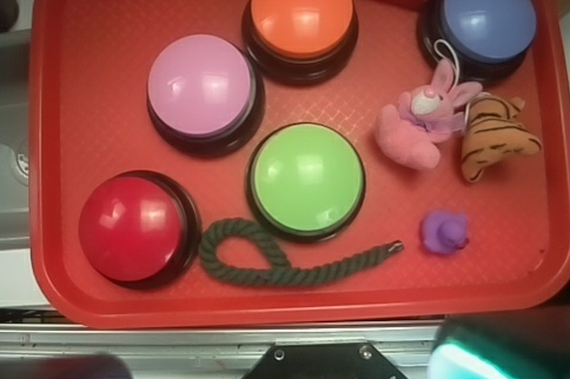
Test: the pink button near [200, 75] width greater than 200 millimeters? no
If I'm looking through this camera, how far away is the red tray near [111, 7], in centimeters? 29.9 centimeters
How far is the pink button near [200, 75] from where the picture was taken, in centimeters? 26.6 centimeters
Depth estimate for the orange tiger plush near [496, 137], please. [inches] 10.1 inches
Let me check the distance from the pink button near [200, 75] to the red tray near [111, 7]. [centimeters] 11.5 centimeters
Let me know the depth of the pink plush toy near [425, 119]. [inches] 10.5 inches
